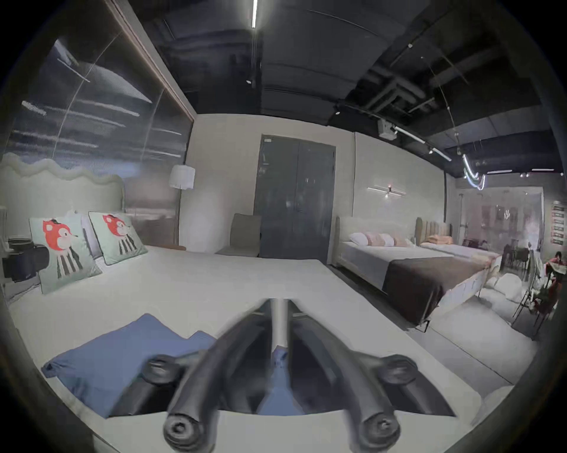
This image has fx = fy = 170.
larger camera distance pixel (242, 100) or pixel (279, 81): pixel (242, 100)
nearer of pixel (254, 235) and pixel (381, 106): pixel (254, 235)
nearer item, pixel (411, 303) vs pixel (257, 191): pixel (411, 303)
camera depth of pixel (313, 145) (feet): 10
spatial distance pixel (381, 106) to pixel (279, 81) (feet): 8
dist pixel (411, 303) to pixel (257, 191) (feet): 9
